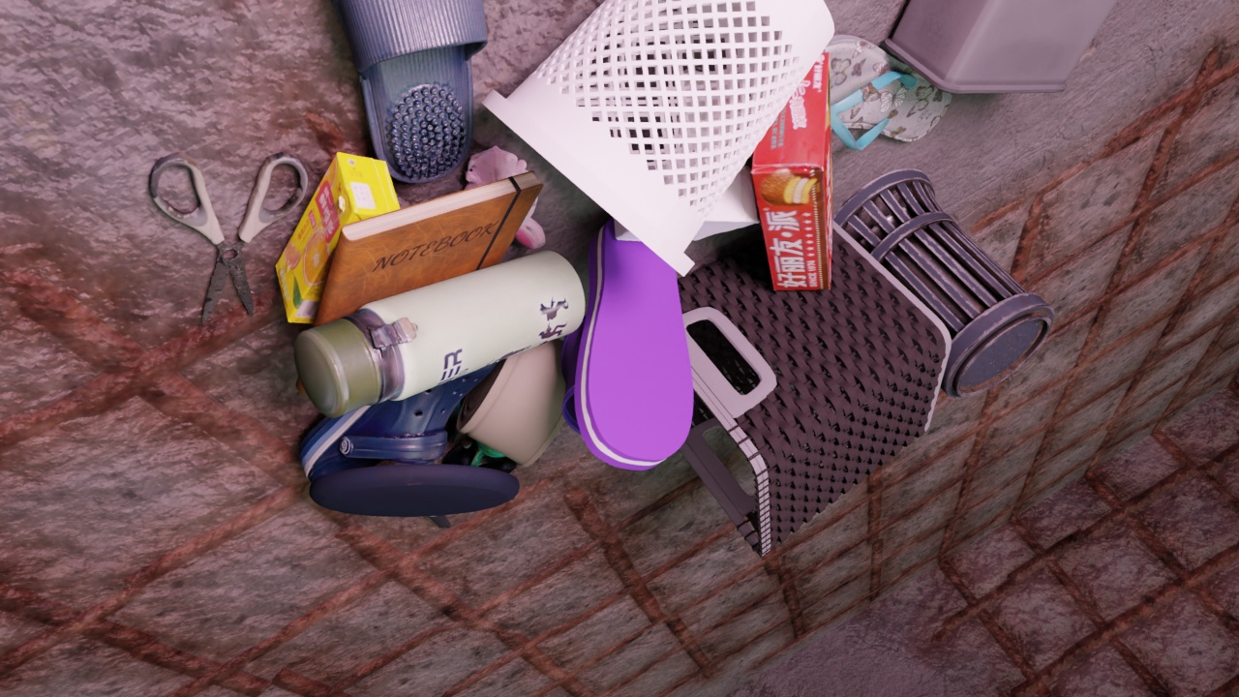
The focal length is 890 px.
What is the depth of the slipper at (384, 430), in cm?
82.3
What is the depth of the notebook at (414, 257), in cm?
71.9
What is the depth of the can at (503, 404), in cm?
85.5
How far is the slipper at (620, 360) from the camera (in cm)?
79.6
